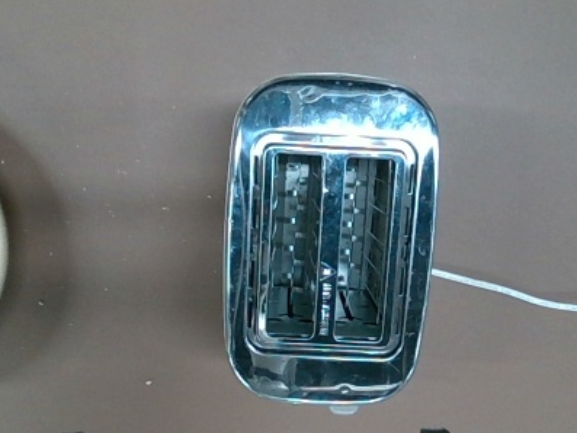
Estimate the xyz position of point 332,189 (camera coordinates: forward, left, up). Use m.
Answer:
(0.417, -0.032, 0.020)

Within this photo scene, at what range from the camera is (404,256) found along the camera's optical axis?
1.398 feet

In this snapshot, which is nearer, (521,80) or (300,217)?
(300,217)

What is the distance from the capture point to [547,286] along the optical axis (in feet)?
1.975

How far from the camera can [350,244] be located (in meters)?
0.503

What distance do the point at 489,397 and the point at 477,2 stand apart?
0.421 m

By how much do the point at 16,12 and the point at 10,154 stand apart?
14.2 centimetres

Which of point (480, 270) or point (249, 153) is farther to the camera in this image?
point (480, 270)

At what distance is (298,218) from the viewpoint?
515mm

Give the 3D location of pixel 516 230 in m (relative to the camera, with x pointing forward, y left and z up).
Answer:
(0.593, -0.242, -0.015)

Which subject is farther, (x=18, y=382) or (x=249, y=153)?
(x=18, y=382)

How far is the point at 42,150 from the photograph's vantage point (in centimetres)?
58.5

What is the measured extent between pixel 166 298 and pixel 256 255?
225 mm

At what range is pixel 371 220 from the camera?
19.28 inches

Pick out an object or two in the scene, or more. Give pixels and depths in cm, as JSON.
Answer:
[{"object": "toaster", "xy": [332, 241], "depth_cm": 41.8}]

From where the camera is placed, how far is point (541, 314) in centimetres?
60.6

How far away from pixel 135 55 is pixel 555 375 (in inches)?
22.30

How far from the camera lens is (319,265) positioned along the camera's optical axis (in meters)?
0.420
